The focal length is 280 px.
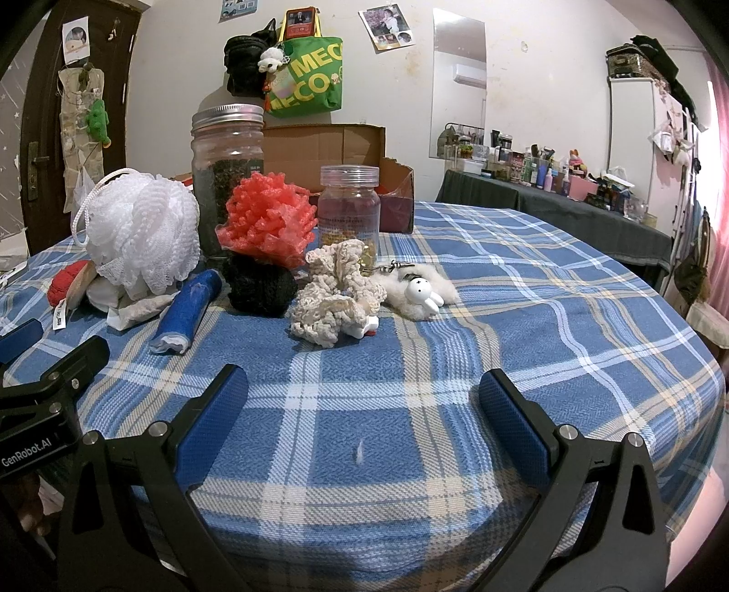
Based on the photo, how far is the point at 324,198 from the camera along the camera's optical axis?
0.18 metres

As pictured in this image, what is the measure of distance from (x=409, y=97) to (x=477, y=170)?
0.49 metres

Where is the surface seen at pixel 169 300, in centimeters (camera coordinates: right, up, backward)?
(-11.8, -0.6, -14.4)

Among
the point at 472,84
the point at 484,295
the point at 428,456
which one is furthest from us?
the point at 472,84

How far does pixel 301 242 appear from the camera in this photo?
0.480 ft

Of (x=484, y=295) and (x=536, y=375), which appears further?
(x=484, y=295)

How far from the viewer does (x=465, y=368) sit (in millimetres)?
116

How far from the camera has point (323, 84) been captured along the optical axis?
3.009 ft

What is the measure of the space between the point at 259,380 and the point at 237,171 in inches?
5.54

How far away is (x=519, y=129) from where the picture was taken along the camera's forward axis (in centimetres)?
117.0

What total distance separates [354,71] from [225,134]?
4.244 ft

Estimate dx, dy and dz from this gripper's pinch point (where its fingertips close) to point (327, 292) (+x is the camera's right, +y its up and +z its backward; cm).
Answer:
(-2.0, 3.6, -2.5)

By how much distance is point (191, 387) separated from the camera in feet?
0.33

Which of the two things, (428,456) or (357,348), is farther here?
(357,348)

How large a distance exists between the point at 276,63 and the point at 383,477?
1284 millimetres

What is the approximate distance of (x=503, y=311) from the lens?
0.527 feet

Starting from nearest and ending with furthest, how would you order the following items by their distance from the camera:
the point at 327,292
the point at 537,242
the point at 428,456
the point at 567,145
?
the point at 428,456 → the point at 327,292 → the point at 537,242 → the point at 567,145

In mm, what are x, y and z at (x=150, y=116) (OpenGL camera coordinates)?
(-1202, 987, -1014)

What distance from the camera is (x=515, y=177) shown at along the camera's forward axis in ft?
3.61

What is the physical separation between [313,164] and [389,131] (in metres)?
0.90

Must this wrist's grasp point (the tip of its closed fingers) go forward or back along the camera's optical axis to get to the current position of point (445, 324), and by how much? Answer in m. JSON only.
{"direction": "forward", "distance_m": 0.023}

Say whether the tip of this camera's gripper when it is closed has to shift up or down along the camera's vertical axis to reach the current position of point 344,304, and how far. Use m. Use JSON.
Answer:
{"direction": "up", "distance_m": 0.030}

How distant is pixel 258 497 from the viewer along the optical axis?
62 millimetres

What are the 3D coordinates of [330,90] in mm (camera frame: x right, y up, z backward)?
(-131, 826, -944)

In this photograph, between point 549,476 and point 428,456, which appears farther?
point 428,456

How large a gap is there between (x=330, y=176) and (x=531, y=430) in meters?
0.17

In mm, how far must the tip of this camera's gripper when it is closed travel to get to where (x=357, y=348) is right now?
10
